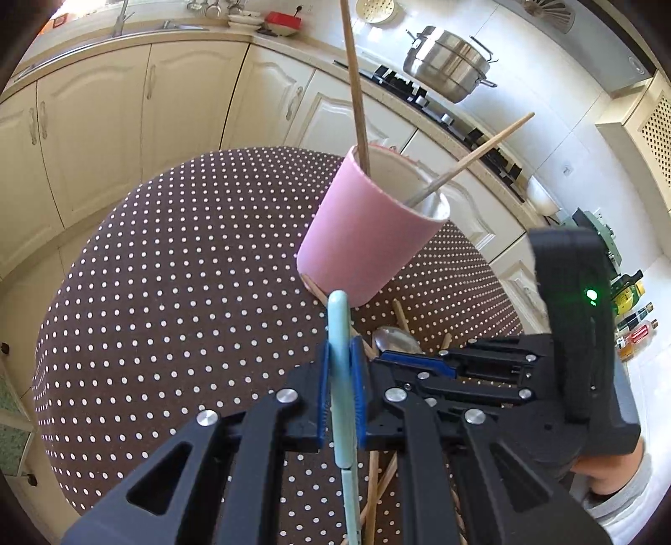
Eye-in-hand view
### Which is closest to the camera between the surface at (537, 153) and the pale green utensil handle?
pale green utensil handle

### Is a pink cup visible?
yes

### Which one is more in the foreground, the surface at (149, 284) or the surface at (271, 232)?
surface at (149, 284)

